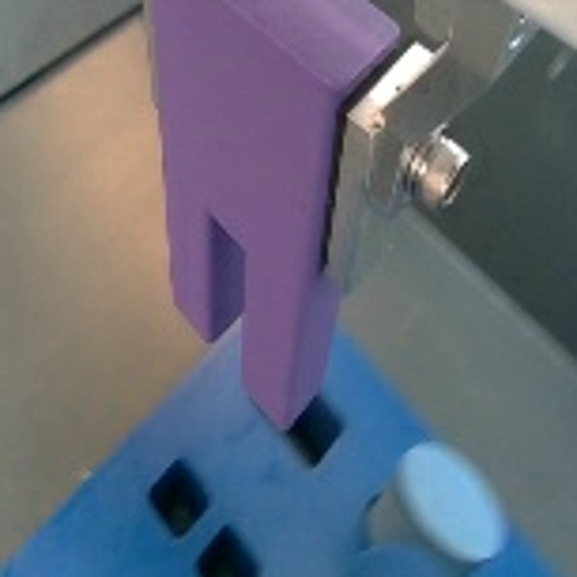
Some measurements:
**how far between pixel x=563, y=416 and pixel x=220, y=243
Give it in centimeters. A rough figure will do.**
It comes to 30 centimeters.

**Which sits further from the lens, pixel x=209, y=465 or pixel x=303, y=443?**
Pixel x=303, y=443 is deeper.

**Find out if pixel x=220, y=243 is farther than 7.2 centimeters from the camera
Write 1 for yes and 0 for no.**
1

